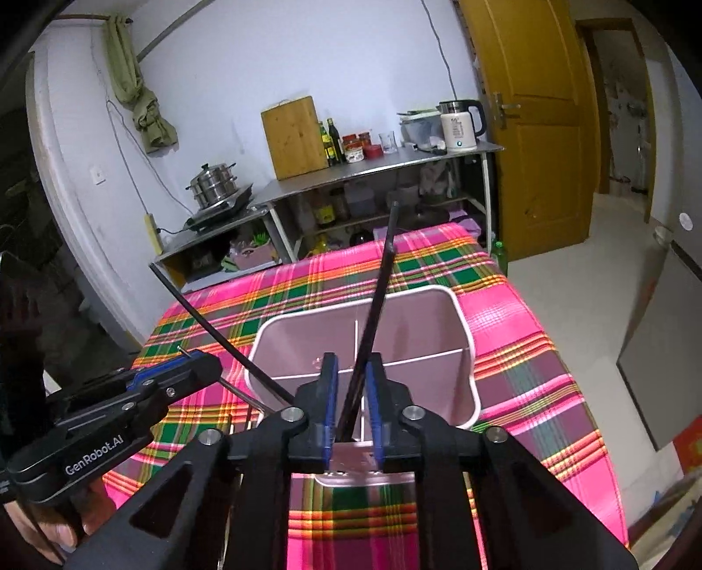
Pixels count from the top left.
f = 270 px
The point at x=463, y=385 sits 16 centimetres from the camera.
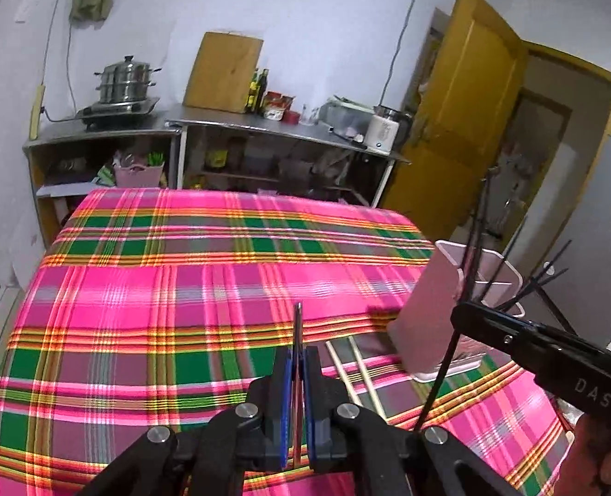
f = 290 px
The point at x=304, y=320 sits 33 centimetres from the camera.
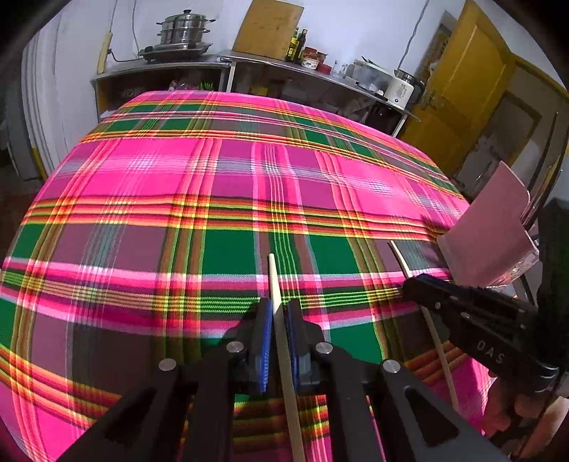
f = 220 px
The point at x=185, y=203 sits 16 centimetres from the camera.
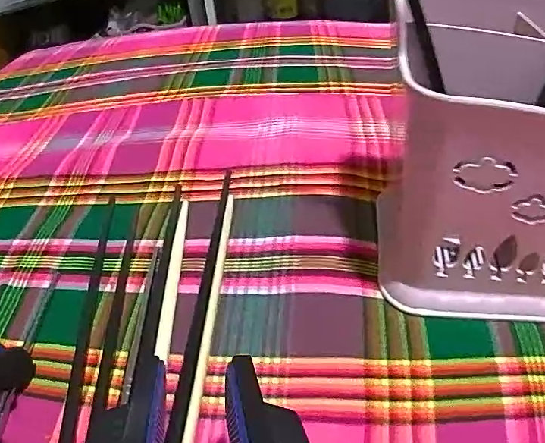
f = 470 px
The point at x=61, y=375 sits 20 centimetres from the camera.
